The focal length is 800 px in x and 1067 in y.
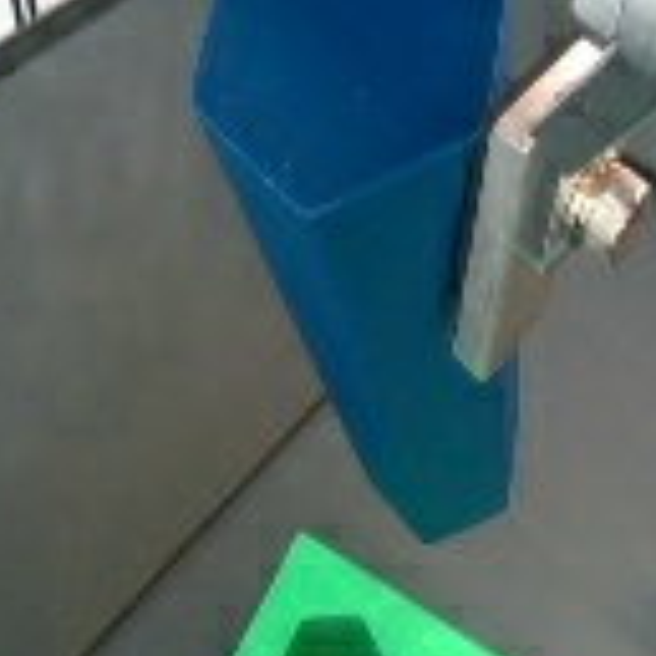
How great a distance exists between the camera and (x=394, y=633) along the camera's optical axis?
0.363 meters

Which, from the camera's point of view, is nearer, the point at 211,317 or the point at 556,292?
the point at 211,317

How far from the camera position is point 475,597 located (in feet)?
1.396

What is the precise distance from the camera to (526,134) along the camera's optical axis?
11.1 centimetres

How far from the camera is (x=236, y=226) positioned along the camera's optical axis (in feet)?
1.517

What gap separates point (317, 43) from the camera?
0.130 m

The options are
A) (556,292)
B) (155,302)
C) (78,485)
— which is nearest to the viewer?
(78,485)

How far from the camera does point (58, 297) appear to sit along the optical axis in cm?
40.8

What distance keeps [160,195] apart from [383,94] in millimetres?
333

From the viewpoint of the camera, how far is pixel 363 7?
0.131 meters

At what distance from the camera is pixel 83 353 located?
16.28 inches

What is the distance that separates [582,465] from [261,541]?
0.192 m

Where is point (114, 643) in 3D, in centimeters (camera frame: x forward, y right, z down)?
(41.5, -11.3, 12.5)

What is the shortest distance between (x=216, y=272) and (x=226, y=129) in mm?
330

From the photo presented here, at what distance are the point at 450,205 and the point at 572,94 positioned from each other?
0.024m

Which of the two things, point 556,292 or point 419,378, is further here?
point 556,292

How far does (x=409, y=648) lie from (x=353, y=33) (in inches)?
10.78

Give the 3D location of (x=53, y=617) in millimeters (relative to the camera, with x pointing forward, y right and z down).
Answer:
(399, -139, 111)

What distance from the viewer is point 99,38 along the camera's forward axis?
16.72 inches

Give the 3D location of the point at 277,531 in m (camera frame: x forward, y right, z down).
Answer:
(0.449, -0.029, 0.087)

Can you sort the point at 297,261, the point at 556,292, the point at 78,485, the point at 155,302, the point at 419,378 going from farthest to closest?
the point at 556,292 > the point at 155,302 > the point at 78,485 > the point at 419,378 > the point at 297,261

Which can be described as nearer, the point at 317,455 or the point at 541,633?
the point at 541,633

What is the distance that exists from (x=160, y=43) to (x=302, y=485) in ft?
0.668
